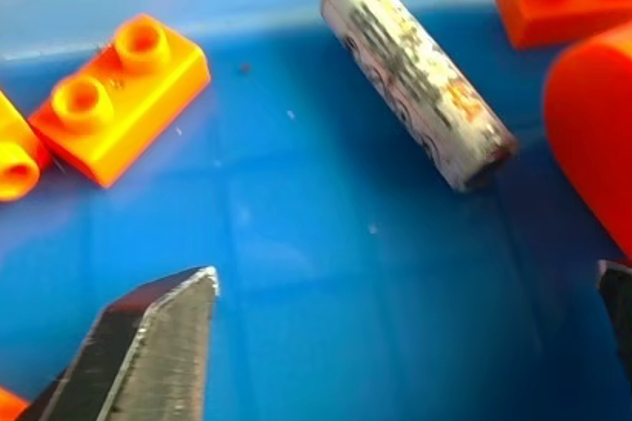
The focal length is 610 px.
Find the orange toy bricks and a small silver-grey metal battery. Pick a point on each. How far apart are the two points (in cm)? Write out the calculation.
Orange toy bricks: at (123, 97), depth ≈ 11.1 cm
Small silver-grey metal battery: at (419, 100), depth ≈ 11.2 cm
Difference in the image plane ≈ 5.4 cm
Depth difference = 11.2 − 11.1 = 0.1 cm
Straight-line distance = √(difference in the image plane² + depth difference²) = √(5.4² + 0.1²) = 5.4 cm
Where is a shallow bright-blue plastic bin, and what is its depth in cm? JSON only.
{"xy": [349, 349], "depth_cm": 10.5}
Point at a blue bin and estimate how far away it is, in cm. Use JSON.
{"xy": [303, 291], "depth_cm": 10.9}
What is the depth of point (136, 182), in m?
0.116
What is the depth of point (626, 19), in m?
0.123
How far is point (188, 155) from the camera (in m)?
0.119
